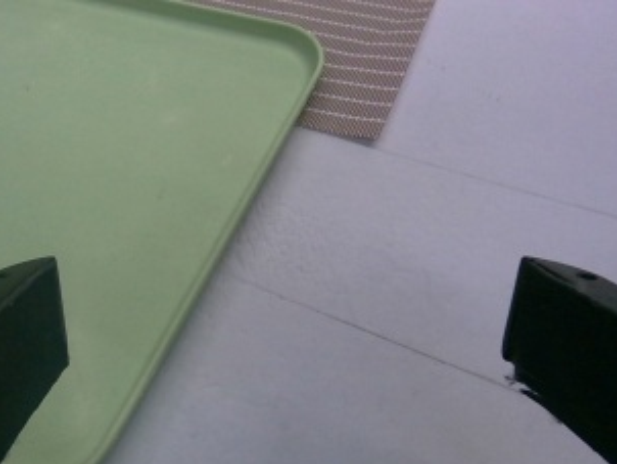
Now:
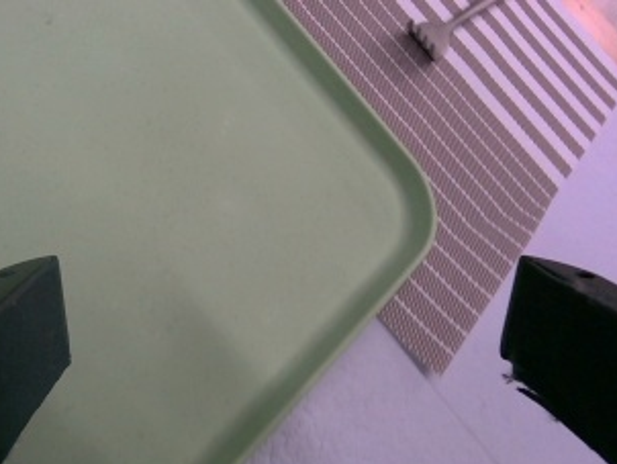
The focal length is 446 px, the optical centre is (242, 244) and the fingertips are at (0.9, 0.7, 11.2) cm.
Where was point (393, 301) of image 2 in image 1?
[314, 113]
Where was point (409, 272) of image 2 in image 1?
[309, 92]
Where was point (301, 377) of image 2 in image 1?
[259, 188]
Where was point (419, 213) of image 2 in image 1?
[311, 54]
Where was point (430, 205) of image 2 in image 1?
[315, 45]
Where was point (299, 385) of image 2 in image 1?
[258, 193]
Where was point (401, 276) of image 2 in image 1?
[302, 98]
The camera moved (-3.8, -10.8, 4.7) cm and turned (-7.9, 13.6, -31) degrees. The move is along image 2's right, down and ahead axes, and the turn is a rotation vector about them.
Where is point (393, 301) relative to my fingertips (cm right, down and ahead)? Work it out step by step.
Same point in image 1: (314, 113)
Lens distortion: small
Corrected for the turn = (314, 113) rotated by (7.9, -13.6, 31) degrees = (288, 80)
Disparity in y = 80 - 301 = -221 px
Pixels from centre = 80 - 244 = -164 px
Depth = (focal length * move down - pixels from centre * move ahead) / disparity = (446 * (-10.8) - (-164) * 4.7) / (-221) = (-4816.8 - (-770.8)) / (-221) = -4046 / (-221) = 18.3 cm
Right of the camera = (x - centre x) * depth / focal length = (393 - 242) * 18.3 / 446 = 6.2 cm
Down from the camera = (y - centre y) * depth / focal length = (301 - 244) * 18.3 / 446 = 2.3 cm
Offset = (right, down, depth) - fingertips = (6.2, 2.3, 18.3) - (0.9, 0.7, 11.2) = (5.3, 1.6, 7.1) cm
Would closing now pinch that exact spot? no
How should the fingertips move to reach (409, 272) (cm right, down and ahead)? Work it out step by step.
Same point in image 1: (309, 92)
Lens distortion: small
Corrected for the turn = (309, 92) rotated by (7.9, -13.6, 31) degrees = (295, 59)
Disparity in y = 59 - 272 = -213 px
Pixels from centre = 59 - 244 = -185 px
Depth = (focal length * move down - pixels from centre * move ahead) / disparity = (446 * (-10.8) - (-185) * 4.7) / (-213) = (-4816.8 - (-869.5)) / (-213) = -3947.3 / (-213) = 18.5 cm
Right of the camera = (x - centre x) * depth / focal length = (409 - 242) * 18.5 / 446 = 6.9 cm
Down from the camera = (y - centre y) * depth / focal length = (272 - 244) * 18.5 / 446 = 1.2 cm
Offset = (right, down, depth) - fingertips = (6.9, 1.2, 18.5) - (0.9, 0.7, 11.2) = (6.0, 0.5, 7.3) cm
Would closing now pinch that exact spot? no
